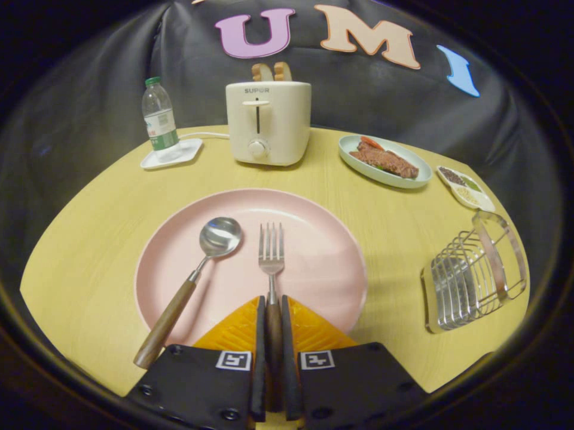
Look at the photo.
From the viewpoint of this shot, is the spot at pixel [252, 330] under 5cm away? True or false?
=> False.
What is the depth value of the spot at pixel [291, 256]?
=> 19.4cm.
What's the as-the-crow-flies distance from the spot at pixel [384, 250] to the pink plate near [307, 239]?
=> 9.8cm.
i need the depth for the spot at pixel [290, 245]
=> 20.4cm.
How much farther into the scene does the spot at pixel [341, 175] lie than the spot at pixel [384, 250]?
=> 11.8cm.
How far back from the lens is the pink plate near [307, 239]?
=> 21.0cm.
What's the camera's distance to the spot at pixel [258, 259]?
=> 19.1cm.
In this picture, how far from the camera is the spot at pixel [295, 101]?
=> 24.8cm.
